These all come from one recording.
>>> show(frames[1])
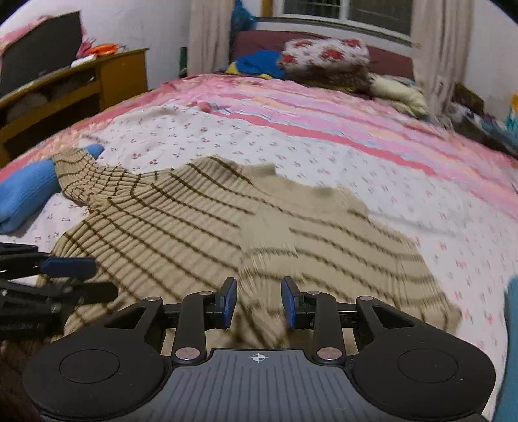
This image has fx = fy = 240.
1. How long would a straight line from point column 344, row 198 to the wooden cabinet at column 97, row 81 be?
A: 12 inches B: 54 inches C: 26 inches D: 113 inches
B
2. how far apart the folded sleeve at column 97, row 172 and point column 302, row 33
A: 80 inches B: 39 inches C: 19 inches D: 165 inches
A
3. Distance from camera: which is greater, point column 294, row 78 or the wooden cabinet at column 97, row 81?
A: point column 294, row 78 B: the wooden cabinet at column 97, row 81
A
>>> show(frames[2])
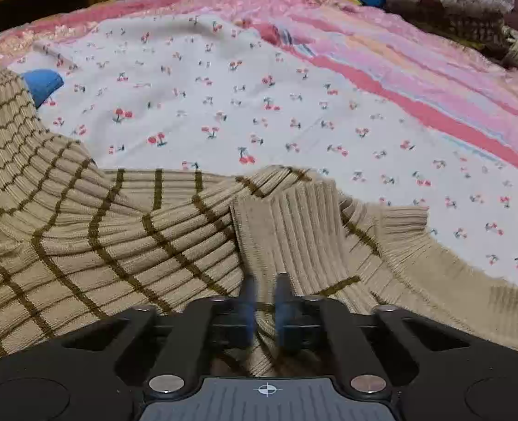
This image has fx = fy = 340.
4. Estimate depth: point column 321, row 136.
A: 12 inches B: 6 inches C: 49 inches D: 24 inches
A
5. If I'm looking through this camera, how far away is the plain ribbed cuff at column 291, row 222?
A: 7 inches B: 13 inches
A
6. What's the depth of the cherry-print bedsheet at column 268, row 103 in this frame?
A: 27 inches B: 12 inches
B
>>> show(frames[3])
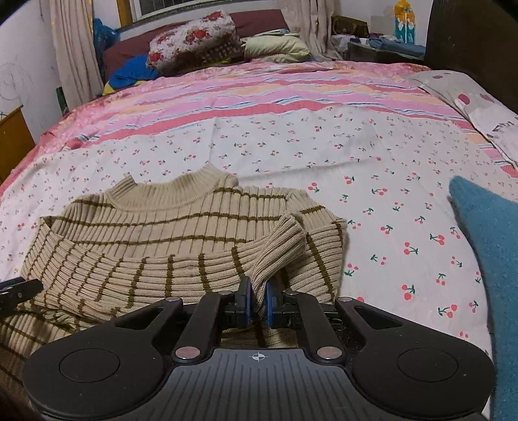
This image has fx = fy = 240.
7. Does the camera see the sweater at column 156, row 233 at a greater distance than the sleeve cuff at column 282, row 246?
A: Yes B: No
A
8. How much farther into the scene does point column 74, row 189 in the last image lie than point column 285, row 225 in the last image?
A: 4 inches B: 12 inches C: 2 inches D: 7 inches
D
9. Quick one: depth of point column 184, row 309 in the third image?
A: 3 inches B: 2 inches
A
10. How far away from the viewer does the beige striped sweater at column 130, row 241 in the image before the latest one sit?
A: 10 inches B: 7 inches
B
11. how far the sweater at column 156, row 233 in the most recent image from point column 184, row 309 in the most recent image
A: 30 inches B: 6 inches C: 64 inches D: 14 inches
B
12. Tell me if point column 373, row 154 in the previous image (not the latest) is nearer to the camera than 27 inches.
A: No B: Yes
B
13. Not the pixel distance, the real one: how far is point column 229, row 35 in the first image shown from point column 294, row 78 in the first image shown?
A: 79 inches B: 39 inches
B
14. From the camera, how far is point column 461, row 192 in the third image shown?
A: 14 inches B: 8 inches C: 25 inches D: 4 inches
B
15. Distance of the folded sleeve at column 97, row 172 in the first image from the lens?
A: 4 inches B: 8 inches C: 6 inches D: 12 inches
D
